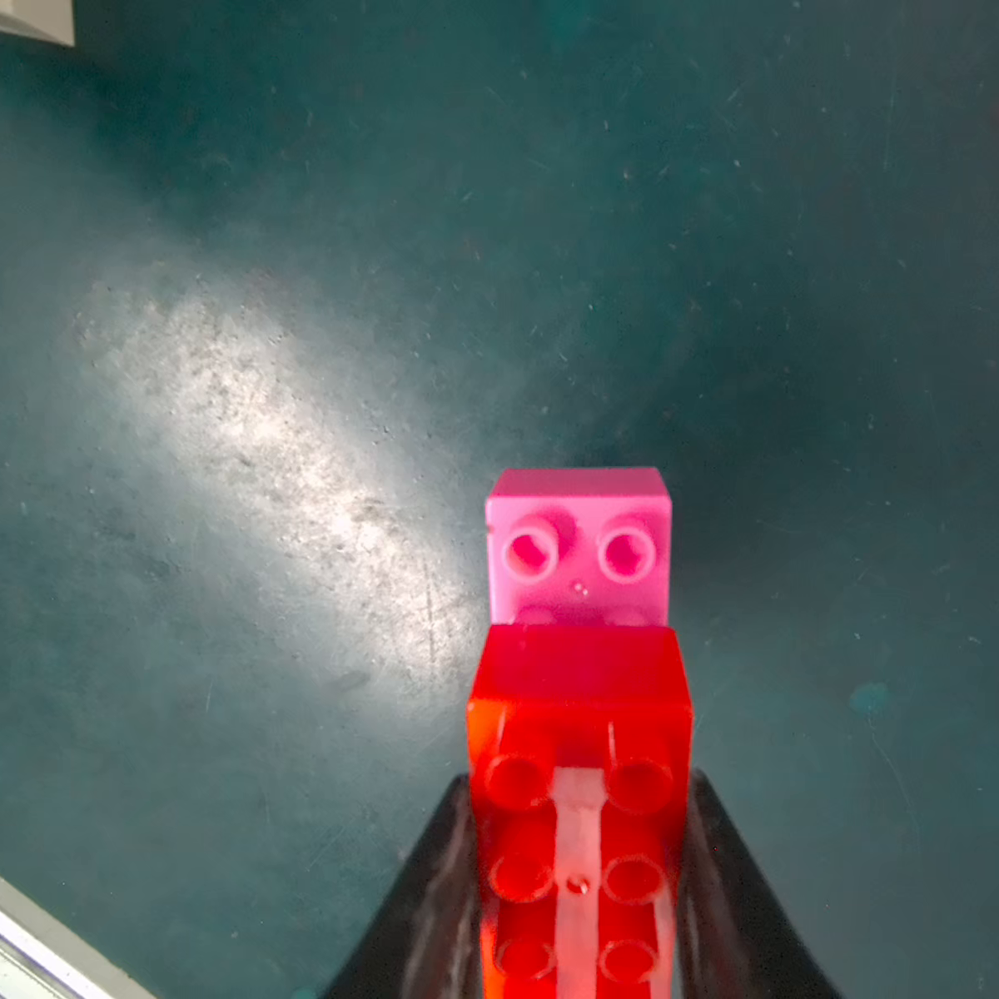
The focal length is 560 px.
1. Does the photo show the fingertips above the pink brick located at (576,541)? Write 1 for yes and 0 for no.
0
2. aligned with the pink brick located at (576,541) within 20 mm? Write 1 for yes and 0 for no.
0
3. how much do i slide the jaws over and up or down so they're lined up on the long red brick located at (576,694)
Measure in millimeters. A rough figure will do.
2 to the right; 27 up
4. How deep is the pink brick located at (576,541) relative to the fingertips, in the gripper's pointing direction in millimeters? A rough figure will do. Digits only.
22
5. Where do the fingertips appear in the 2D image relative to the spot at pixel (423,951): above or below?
above
